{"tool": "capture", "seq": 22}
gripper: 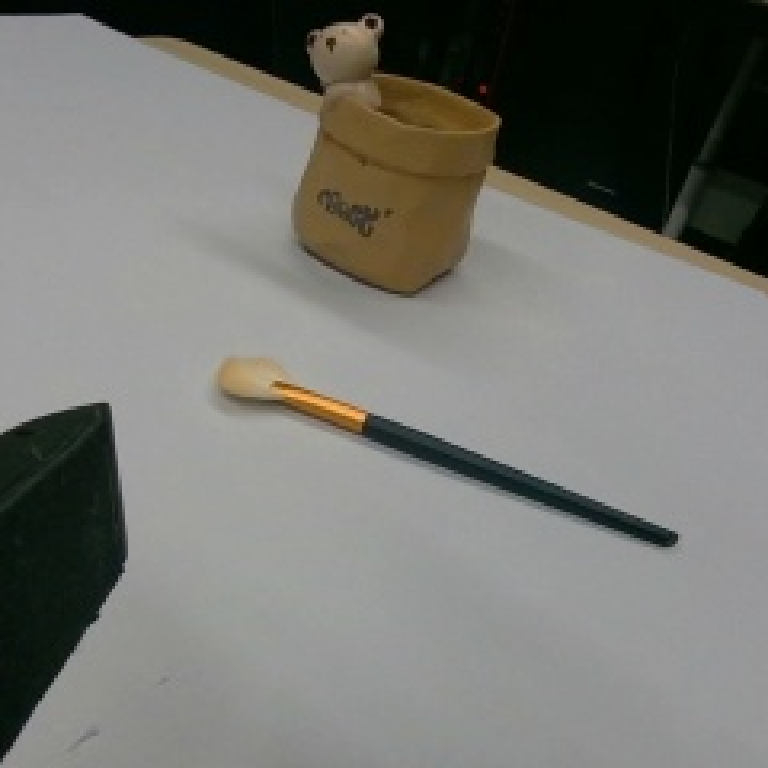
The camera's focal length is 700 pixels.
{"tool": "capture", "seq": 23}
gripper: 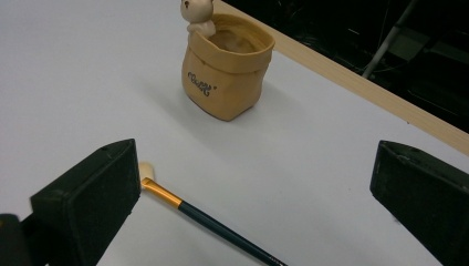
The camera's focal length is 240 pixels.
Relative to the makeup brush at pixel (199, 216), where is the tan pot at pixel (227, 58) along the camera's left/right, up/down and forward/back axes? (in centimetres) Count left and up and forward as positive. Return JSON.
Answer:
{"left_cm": -1.9, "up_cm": 11.8, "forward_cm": 2.3}
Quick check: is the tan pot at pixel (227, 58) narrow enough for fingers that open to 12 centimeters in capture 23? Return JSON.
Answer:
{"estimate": true}
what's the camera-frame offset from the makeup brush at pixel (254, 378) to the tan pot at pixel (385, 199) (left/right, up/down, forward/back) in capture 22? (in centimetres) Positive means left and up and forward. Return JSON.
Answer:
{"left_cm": -4.4, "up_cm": 7.6, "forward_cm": 5.4}
